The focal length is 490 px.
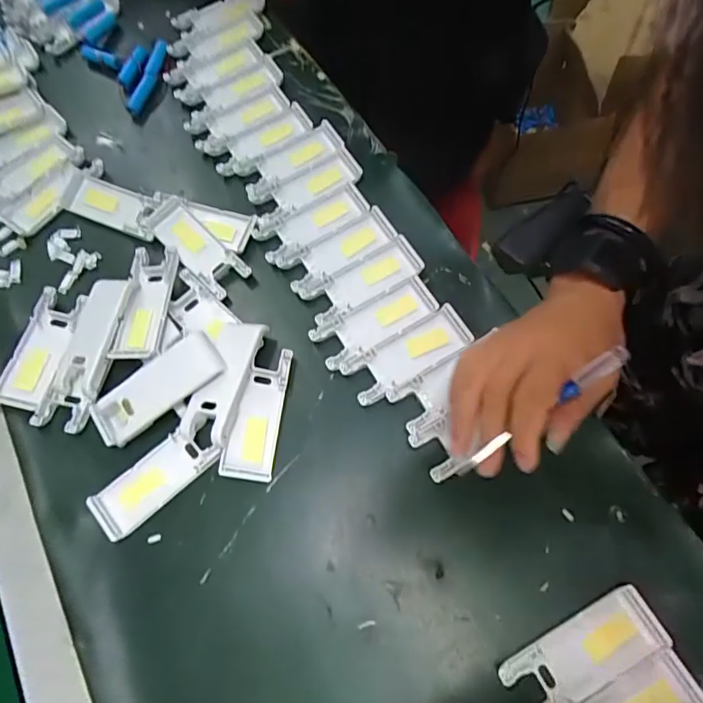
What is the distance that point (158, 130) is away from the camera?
1.684ft

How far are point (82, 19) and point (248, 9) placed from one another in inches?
7.85

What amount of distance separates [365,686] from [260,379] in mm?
228

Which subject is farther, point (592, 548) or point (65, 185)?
point (65, 185)

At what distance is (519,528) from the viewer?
351 mm

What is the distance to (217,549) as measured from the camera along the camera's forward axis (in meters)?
0.36

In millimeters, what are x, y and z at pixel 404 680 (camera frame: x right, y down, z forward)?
(35, 219, 324)

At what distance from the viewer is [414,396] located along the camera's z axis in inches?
15.17

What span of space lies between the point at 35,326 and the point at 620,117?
1.25 m

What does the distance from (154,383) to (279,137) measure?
27.6cm

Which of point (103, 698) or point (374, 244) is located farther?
point (374, 244)

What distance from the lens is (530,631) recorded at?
0.33 m

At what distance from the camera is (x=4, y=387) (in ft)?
1.29

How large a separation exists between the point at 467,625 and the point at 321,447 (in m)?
0.16

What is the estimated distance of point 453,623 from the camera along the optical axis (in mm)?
331

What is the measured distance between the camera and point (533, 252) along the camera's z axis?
1.154ft

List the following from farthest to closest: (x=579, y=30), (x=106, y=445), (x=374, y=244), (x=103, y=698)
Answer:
(x=579, y=30) → (x=374, y=244) → (x=106, y=445) → (x=103, y=698)

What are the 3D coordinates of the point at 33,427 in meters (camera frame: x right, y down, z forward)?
(-0.250, 0.060, 0.383)

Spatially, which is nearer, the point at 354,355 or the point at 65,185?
the point at 354,355

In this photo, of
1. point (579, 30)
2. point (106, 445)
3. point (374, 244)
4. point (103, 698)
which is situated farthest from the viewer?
point (579, 30)

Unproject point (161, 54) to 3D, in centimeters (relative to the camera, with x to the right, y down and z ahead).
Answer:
(-20.8, -32.5, 53.3)

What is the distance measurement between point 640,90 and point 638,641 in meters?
1.28

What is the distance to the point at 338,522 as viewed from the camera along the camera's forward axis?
359 mm
